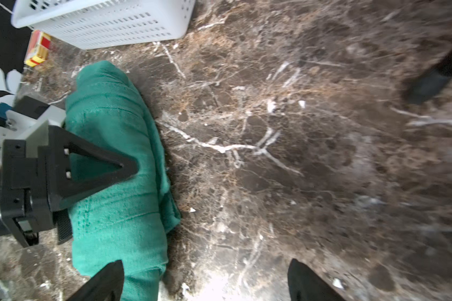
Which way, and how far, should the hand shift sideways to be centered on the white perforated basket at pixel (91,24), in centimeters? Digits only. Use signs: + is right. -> -17.7
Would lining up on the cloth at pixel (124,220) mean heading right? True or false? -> False.
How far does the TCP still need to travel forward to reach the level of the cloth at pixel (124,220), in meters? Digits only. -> 0.074
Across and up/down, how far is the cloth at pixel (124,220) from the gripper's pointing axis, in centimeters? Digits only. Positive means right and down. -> (-7.9, 3.7)
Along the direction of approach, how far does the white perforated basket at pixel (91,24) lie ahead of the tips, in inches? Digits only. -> 11.1
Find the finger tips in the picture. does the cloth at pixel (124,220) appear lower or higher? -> Higher.
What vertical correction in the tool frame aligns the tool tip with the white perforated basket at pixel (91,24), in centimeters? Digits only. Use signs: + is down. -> -14.6
